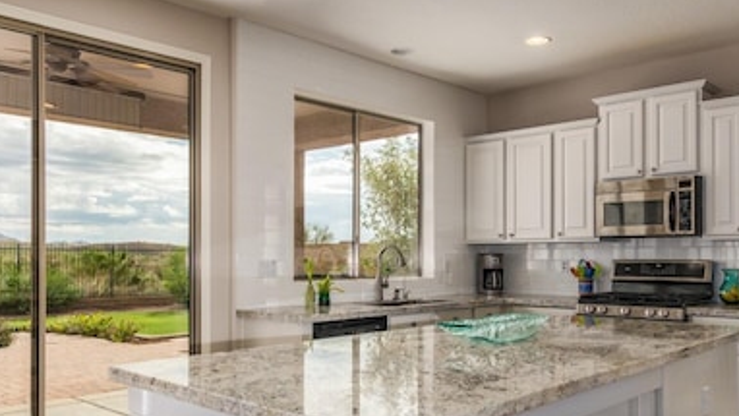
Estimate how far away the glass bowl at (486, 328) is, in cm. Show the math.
Opposite edges: (441, 330), (546, 317)
Real span ≈ 39.0 cm
Span in the image = √((546 - 441)² + (330 - 317)²) = 106 px
Focal length ≈ 670 px
Distance = focal length · real span / span in the image = 670 · 39.0 / 106 = 246.5 cm
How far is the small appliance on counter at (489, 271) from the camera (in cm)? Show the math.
Opposite edges: (490, 252), (491, 295)
Real span ≈ 36.7 cm
Span in the image = √((491 - 490)² + (295 - 252)²) = 43 px
Distance = focal length · real span / span in the image = 670 · 36.7 / 43 = 571.8 cm
